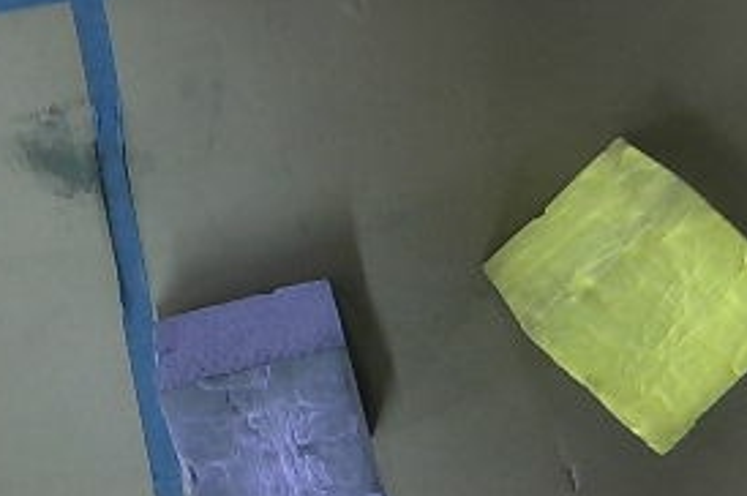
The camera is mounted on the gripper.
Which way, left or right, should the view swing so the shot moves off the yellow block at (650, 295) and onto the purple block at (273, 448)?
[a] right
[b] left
b

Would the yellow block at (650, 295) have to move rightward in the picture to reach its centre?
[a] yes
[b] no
b

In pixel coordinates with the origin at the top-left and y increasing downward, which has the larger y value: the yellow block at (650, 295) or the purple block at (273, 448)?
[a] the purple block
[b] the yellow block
a

